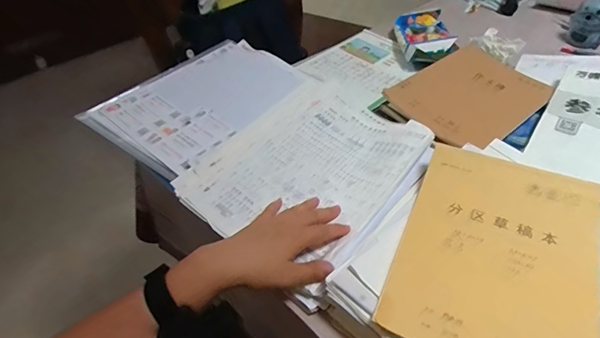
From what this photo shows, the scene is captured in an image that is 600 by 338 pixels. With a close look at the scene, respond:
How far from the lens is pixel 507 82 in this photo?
64.3 cm

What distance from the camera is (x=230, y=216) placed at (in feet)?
1.562

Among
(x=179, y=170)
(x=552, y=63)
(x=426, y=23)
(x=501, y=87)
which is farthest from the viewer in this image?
(x=426, y=23)

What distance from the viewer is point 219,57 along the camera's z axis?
28.31 inches

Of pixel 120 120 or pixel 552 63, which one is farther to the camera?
pixel 552 63

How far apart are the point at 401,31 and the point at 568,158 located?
0.414 metres

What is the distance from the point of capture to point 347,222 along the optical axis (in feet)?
1.538

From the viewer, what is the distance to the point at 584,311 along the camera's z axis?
0.364 m

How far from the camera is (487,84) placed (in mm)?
640

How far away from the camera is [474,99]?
2.005 feet

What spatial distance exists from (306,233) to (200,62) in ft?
1.377

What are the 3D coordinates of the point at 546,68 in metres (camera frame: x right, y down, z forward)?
(0.440, -0.180, 0.701)

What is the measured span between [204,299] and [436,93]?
1.470 feet

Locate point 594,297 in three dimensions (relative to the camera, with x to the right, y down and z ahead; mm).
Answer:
(280, 122, 374)

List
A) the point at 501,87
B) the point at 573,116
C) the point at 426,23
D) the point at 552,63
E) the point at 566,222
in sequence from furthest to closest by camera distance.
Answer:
the point at 426,23 → the point at 552,63 → the point at 501,87 → the point at 573,116 → the point at 566,222

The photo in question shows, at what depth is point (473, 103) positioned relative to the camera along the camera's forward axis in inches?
23.81

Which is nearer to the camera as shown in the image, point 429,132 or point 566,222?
point 566,222

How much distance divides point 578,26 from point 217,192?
79.9cm

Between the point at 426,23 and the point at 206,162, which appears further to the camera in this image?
the point at 426,23

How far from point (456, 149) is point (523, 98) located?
0.208 m

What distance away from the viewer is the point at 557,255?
16.00 inches

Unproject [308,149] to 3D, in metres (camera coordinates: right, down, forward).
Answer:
(0.011, -0.027, 0.555)

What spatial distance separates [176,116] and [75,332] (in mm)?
328
